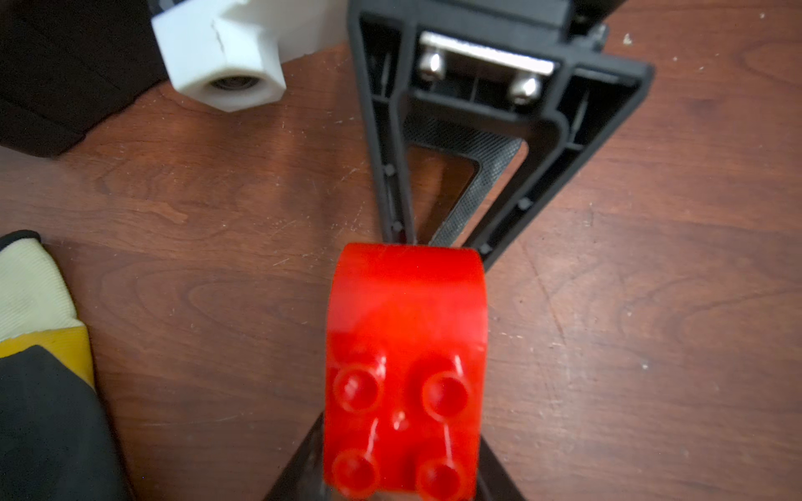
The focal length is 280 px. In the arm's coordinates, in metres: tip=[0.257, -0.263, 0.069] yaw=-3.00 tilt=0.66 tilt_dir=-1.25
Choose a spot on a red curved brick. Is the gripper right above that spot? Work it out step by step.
Red curved brick: pixel (403, 347)
Spot straight below the gripper: (395, 416)
Gap right in the image ≈ 0.008 m
Gap up in the image ≈ 0.025 m
Image right, in the arm's axes = (cos(yaw), sin(yaw)) = (cos(-3.00), sin(-3.00)) = (-0.990, -0.141)
Image up, in the arm's axes = (-sin(yaw), cos(yaw)) = (0.141, -0.990)
Move = gap right × image right + gap up × image up = 0.008 × (-0.990, -0.141) + 0.025 × (0.141, -0.990) = (-0.004, -0.026) m
New position = tip + move = (0.257, -0.263) + (-0.004, -0.026) = (0.253, -0.289) m
Distance to move = √((-0.004)² + (-0.026)²) = 0.026 m
Lined up (within 0.02 m)? 0.026 ≥ 0.02, so no
